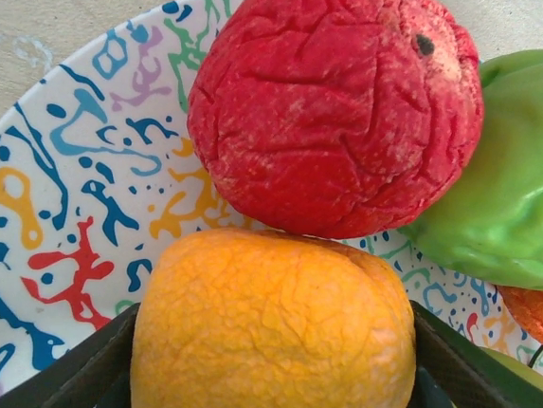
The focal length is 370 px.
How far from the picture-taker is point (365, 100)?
63 millimetres

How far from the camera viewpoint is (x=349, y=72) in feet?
0.205

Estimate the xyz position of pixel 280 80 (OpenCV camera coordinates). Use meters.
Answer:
(0.002, -0.022, 0.065)

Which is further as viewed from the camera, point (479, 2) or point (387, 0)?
point (479, 2)

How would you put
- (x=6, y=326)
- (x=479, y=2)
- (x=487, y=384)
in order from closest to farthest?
1. (x=487, y=384)
2. (x=6, y=326)
3. (x=479, y=2)

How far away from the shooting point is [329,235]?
0.275ft

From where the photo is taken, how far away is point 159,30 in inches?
4.05

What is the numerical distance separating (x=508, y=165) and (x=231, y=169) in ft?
0.213

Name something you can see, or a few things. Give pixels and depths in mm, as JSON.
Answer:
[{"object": "yellow-orange fruit", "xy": [272, 327], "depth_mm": 69}, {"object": "green fruit", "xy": [523, 194], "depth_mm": 86}, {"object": "red fruit", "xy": [334, 100], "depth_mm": 63}]

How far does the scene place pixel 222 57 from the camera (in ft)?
0.243

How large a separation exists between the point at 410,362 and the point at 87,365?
6.4cm

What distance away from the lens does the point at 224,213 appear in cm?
11.6

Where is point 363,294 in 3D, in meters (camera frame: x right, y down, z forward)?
(0.019, 0.018, 0.076)

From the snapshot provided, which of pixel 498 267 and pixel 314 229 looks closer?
pixel 314 229

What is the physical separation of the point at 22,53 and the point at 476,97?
11.6cm

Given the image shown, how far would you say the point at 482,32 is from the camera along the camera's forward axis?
0.171m

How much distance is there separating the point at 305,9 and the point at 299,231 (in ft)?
0.149

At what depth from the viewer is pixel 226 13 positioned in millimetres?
111
